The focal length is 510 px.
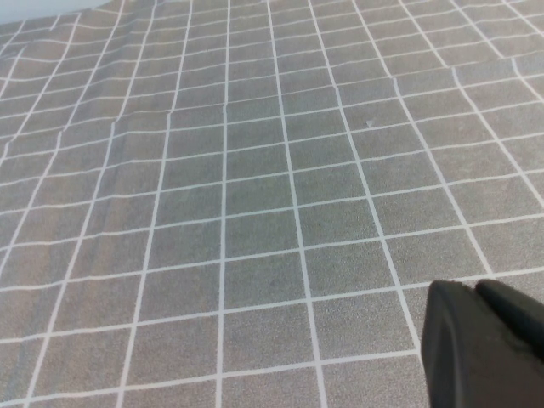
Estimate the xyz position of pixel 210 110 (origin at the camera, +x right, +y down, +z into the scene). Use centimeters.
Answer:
(-5.0, -9.0, 44.3)

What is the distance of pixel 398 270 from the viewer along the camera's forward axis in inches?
11.23

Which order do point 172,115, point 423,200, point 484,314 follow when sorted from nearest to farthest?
point 484,314 < point 423,200 < point 172,115

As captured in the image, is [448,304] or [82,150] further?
[82,150]

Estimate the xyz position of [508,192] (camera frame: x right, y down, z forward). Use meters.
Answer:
(0.147, -0.014, 0.319)

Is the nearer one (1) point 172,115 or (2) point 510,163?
(2) point 510,163

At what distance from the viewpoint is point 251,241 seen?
31.7 cm

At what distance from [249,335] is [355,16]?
0.41 m

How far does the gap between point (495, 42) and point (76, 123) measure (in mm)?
378

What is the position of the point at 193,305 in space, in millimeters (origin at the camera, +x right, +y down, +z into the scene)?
(-42, 50, 286)

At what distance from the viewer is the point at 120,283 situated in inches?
12.01

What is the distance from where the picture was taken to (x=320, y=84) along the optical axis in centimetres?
45.4

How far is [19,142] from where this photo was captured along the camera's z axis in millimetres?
440

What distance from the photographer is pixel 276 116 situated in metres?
0.42

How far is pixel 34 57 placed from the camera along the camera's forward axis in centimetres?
57.4

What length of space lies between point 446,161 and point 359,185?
62 mm

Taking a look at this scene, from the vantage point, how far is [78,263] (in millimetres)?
322

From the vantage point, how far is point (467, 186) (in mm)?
328

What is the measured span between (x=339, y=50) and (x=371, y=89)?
0.09 metres

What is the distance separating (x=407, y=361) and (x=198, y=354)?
0.10 metres

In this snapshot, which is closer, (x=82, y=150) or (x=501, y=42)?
(x=82, y=150)

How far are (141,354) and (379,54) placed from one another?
350 millimetres

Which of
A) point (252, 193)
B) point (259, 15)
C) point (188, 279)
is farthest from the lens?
point (259, 15)
